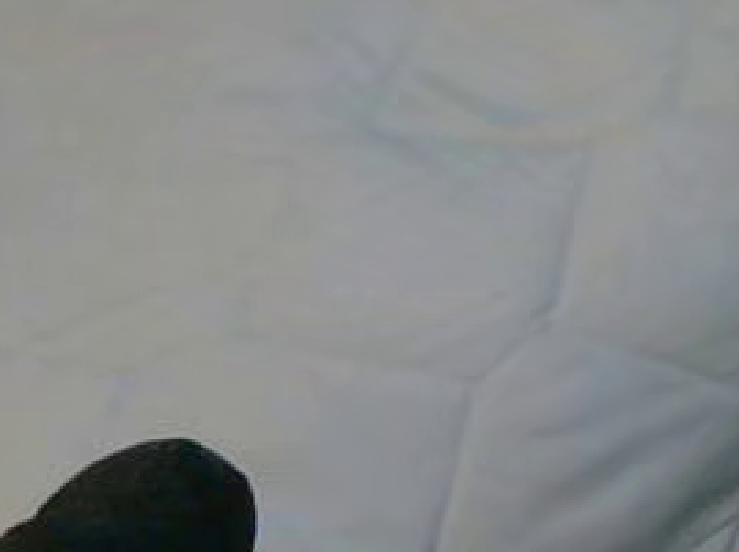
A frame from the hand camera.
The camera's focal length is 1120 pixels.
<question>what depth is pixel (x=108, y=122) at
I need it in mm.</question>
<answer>534 mm</answer>
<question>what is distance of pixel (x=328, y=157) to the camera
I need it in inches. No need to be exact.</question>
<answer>19 in</answer>
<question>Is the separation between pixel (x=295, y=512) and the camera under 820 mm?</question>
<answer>yes</answer>
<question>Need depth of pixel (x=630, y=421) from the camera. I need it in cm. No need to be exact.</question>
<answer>38 cm</answer>
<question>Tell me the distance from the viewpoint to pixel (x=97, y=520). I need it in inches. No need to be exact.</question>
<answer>3 in</answer>
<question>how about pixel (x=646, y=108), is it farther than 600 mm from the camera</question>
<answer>no</answer>
